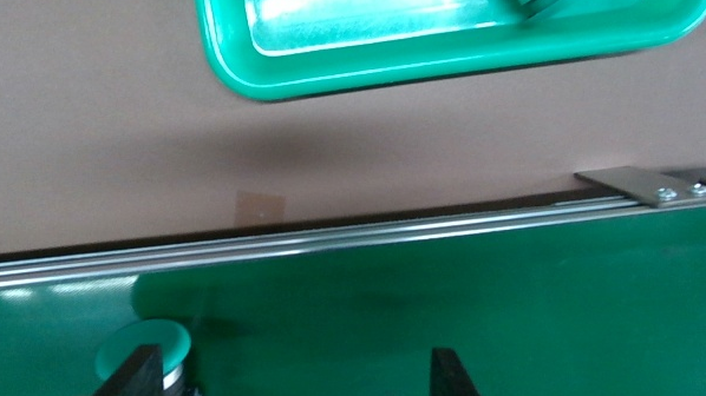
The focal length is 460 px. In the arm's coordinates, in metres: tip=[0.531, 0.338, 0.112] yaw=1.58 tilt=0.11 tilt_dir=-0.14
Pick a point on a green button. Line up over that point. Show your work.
Green button: at (167, 334)
Going straight down, the gripper lands at: (308, 300)
Offset right in the image ~ -0.064 m
Offset up in the image ~ -0.013 m
Image right, in the arm's axes = (cos(yaw), sin(yaw)) = (cos(1.58), sin(1.58)) = (-0.009, 1.000)
Image up, in the arm's axes = (-sin(yaw), cos(yaw)) = (-1.000, -0.009)
Move = offset right * image right + offset up * image up = -0.064 * (-0.009, 1.000) + (-0.013) * (-1.000, -0.009) = (0.014, -0.064) m
New position = tip + move = (0.531, 0.338) + (0.014, -0.064) = (0.545, 0.274) m
Distance to move = sqrt(0.014**2 + (-0.064)**2) = 0.066 m
Already lined up (within 0.02 m)? 0.066 >= 0.02, so no
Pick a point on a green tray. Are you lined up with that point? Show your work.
Green tray: at (319, 0)
Going straight down, the gripper lands at: (308, 300)
Offset right in the image ~ 0.005 m
Offset up in the image ~ 0.141 m
Image right, in the arm's axes = (cos(yaw), sin(yaw)) = (cos(1.58), sin(1.58)) = (-0.009, 1.000)
Image up, in the arm's axes = (-sin(yaw), cos(yaw)) = (-1.000, -0.009)
Move = offset right * image right + offset up * image up = 0.005 * (-0.009, 1.000) + 0.141 * (-1.000, -0.009) = (-0.141, 0.004) m
New position = tip + move = (0.531, 0.338) + (-0.141, 0.004) = (0.390, 0.342) m
Distance to move = sqrt((-0.141)**2 + 0.004**2) = 0.141 m
Lined up (within 0.02 m)? 0.141 >= 0.02, so no
